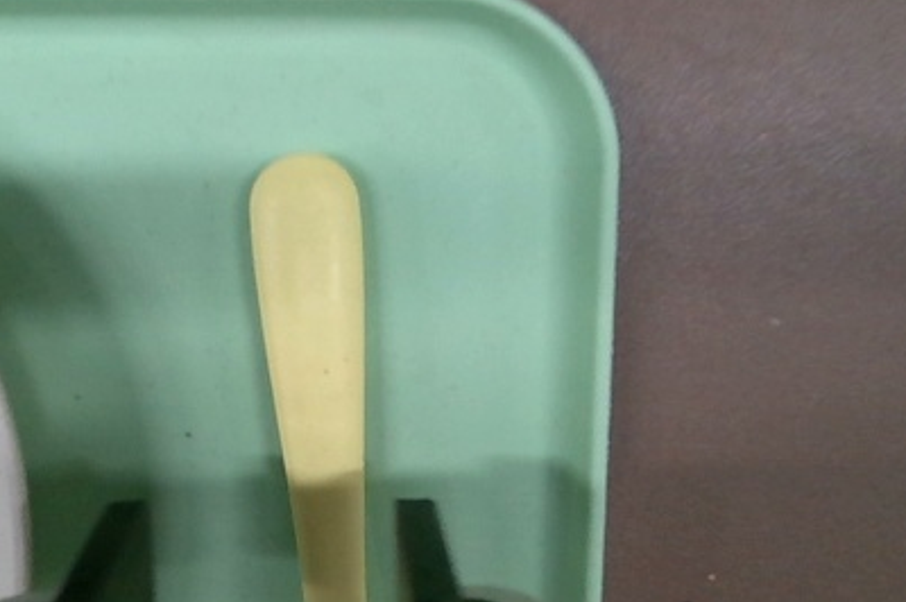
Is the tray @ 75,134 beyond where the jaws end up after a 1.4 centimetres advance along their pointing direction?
Yep
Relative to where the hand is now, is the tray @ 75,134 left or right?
Left, no doubt.
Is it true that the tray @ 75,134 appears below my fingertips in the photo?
Nope.
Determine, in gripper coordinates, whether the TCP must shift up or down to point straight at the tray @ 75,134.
The gripper should go up.
